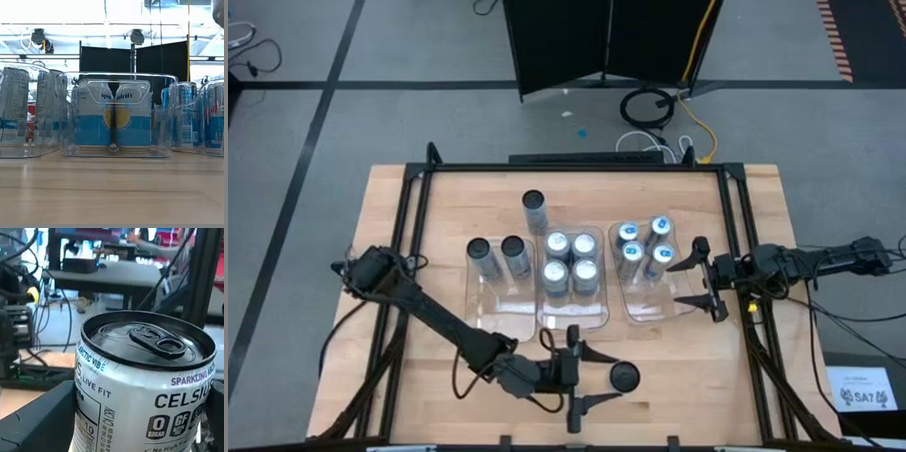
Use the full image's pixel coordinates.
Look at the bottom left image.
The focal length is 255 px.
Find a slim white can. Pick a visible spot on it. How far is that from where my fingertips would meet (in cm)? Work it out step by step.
Where the fingertips would meet: at (145, 393), depth ≈ 11.0 cm
Slim white can: at (143, 403), depth ≈ 8.1 cm
Forward = object depth - fingertip depth = 8.1 - 11.0 = -2.9 cm
Right of the fingertips ≈ -0.3 cm
Down from the fingertips ≈ -0.2 cm
Straight-line distance = √(forward² + right² + down²) = √((-2.9)² + (-0.3)² + (-0.2)²) = 2.9 cm
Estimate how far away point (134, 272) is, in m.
1.182
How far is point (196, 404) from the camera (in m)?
0.089
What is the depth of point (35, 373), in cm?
56.3
